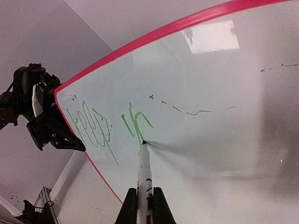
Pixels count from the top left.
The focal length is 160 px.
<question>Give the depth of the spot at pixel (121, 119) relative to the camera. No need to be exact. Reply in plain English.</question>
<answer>The photo places the spot at pixel (121, 119) at a depth of 148 mm.</answer>
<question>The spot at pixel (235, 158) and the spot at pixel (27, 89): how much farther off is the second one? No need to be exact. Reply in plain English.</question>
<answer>Behind the spot at pixel (235, 158), at a greater camera distance, sits the spot at pixel (27, 89), by 153 mm.</answer>
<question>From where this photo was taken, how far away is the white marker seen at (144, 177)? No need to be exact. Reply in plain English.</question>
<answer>From the viewpoint of this photo, the white marker seen at (144, 177) is 106 mm away.</answer>
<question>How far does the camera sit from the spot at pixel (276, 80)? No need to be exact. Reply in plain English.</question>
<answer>Relative to the camera, the spot at pixel (276, 80) sits at a depth of 62 mm.</answer>
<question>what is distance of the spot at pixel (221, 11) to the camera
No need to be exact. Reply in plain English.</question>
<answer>The z-distance from the camera to the spot at pixel (221, 11) is 61 mm.</answer>
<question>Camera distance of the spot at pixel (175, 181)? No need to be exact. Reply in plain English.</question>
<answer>The camera sees the spot at pixel (175, 181) at a depth of 161 mm.</answer>
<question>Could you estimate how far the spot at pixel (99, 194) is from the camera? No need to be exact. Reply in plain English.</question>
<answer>The spot at pixel (99, 194) lies at roughly 435 mm from the camera.</answer>
